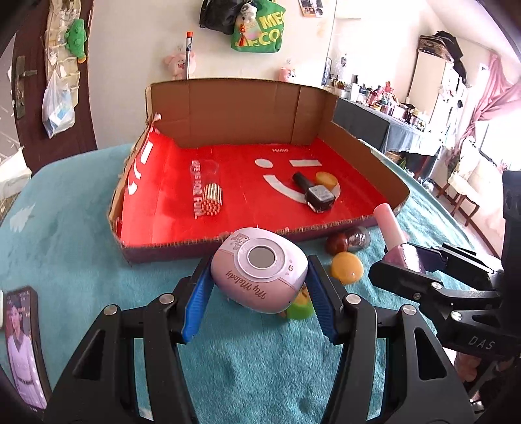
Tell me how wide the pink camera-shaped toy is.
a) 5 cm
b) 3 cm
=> a)
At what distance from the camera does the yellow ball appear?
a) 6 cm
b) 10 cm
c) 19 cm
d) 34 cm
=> c)
